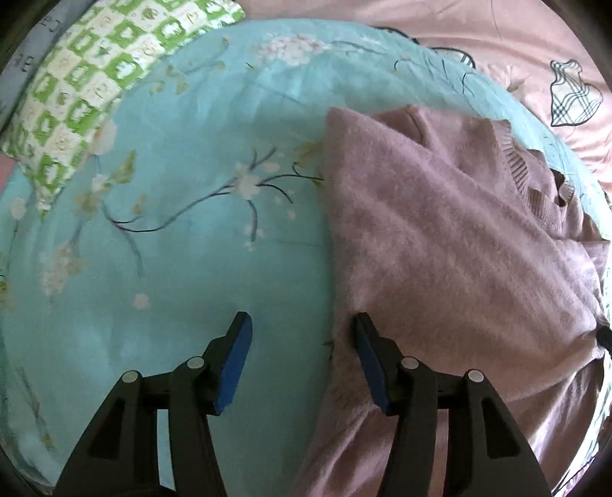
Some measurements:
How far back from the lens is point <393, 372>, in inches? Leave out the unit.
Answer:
2.8
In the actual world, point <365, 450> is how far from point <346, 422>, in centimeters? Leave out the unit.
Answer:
2.6
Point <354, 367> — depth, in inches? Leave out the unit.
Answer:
4.2
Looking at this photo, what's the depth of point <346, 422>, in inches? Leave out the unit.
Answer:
3.8
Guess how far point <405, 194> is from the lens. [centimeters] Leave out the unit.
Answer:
12.0
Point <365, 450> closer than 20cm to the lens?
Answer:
yes
